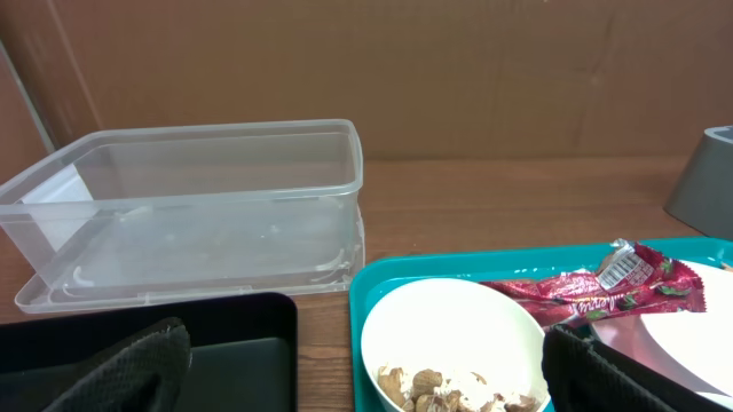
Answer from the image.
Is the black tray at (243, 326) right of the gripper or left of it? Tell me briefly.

My answer: left.

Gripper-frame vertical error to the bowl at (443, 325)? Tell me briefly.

Move 13.1 centimetres down.

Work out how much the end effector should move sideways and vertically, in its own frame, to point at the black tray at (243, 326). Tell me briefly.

Shift 9.8 centimetres left and 14.3 centimetres down.

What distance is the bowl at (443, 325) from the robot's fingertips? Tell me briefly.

The fingertips are 20.2 centimetres from the bowl at (443, 325).

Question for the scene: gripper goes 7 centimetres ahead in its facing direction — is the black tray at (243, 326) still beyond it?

Yes.

